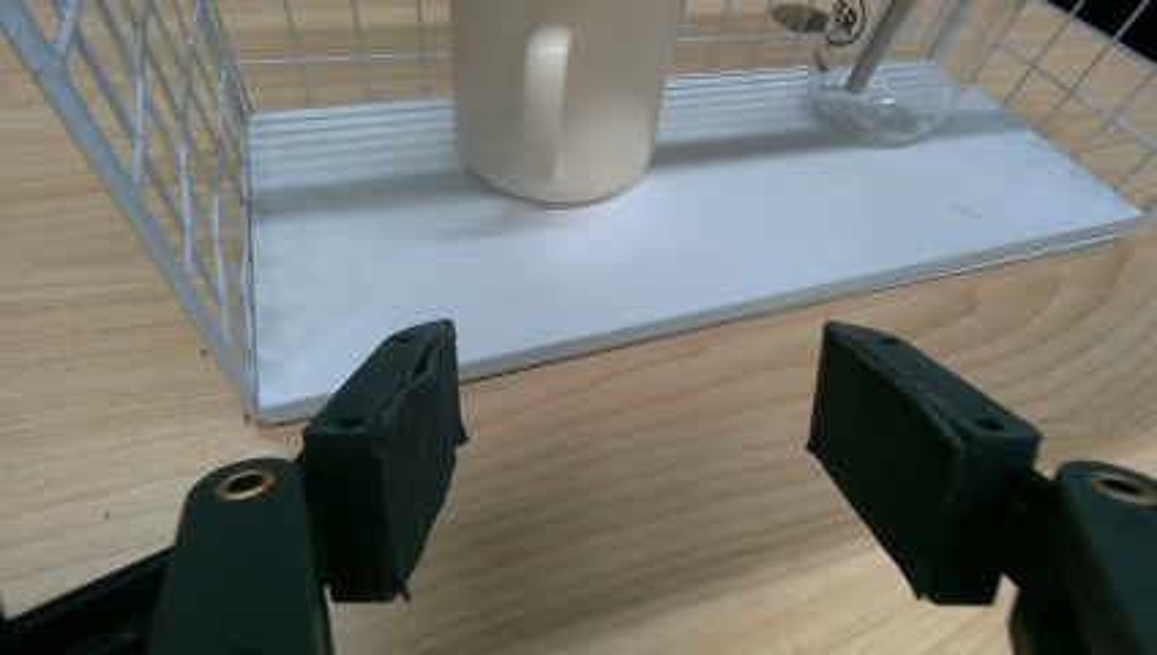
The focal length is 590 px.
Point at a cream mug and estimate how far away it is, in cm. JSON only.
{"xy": [560, 61], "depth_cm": 16.5}
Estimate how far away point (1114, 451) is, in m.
0.215
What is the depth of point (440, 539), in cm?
16.9
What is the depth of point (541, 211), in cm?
23.6
